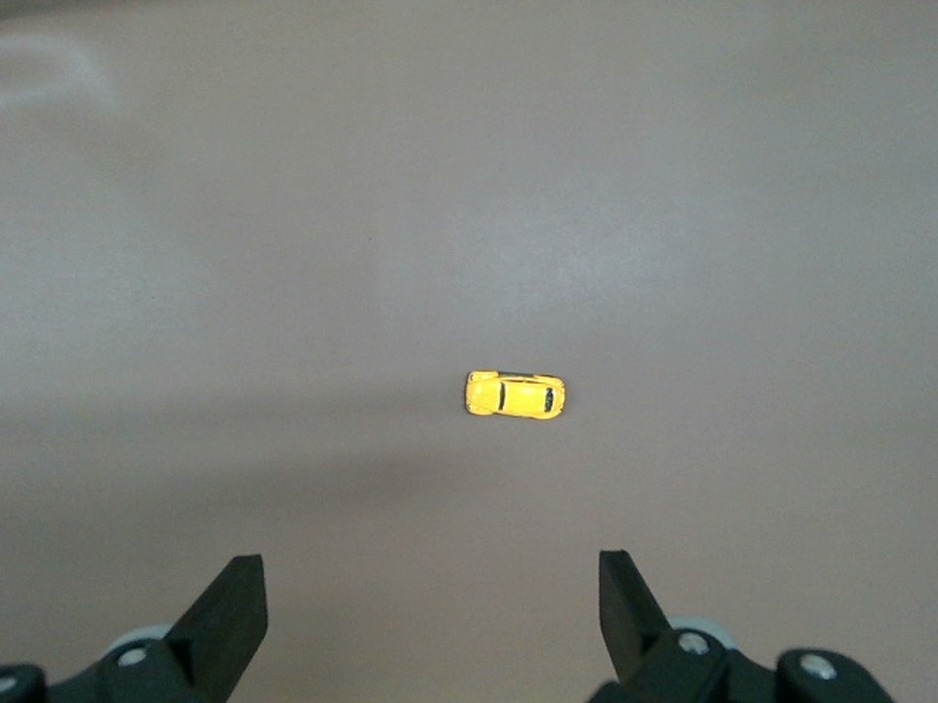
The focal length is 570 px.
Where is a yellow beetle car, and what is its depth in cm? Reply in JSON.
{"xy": [532, 396], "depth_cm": 61.1}
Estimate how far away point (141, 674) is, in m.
0.098
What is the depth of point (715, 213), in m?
0.620
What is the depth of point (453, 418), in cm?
63.8
